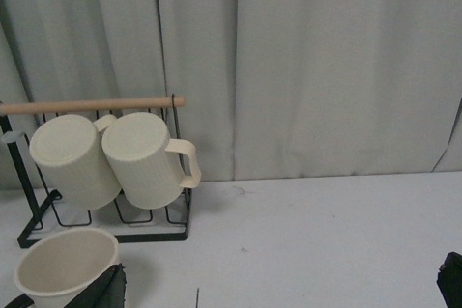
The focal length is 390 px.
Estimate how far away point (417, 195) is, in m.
0.597
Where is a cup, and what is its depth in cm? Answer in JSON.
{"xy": [141, 151], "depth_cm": 41.4}
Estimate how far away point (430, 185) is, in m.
0.621
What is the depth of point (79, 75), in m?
0.517
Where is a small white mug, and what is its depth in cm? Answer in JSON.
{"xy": [66, 151], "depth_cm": 41.2}
